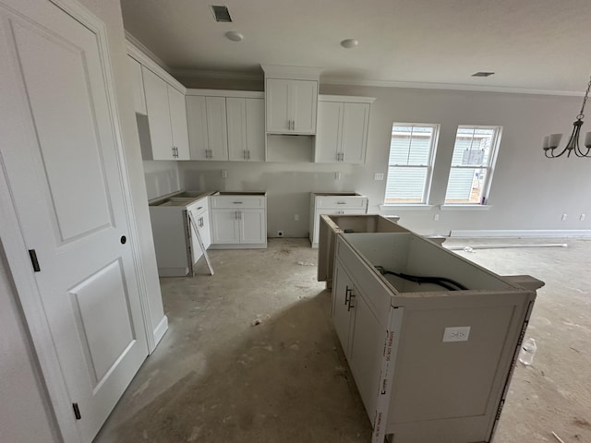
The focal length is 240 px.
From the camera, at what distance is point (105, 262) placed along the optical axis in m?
1.35

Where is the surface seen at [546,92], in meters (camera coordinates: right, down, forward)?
(4.41, -2.26, 4.26)

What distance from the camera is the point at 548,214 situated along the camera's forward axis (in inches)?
191

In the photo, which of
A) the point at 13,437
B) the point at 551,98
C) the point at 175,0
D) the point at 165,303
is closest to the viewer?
the point at 13,437

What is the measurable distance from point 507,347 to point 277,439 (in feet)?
4.03

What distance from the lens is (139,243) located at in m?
1.67

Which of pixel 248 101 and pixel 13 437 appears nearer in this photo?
pixel 13 437

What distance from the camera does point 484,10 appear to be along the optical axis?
2.07m

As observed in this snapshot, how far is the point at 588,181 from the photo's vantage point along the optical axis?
4.72 meters

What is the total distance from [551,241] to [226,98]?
6.42m

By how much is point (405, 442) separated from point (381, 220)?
1.71m

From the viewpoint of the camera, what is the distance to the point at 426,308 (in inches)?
39.8

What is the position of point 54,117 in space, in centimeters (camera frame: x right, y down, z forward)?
(-103, -44, 104)

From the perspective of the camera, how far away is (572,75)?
11.4 feet

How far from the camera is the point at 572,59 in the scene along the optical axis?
2.96 m

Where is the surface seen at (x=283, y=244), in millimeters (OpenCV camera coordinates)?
(-216, 392, 4203)

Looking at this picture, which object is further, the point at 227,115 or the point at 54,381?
the point at 227,115

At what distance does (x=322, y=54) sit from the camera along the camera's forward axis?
3047 millimetres

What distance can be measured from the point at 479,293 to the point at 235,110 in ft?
12.2

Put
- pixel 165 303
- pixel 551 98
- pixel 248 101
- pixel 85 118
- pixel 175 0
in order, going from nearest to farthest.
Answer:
pixel 85 118 → pixel 175 0 → pixel 165 303 → pixel 248 101 → pixel 551 98

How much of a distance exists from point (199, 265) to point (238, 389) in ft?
6.78

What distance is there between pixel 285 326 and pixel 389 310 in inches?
53.7
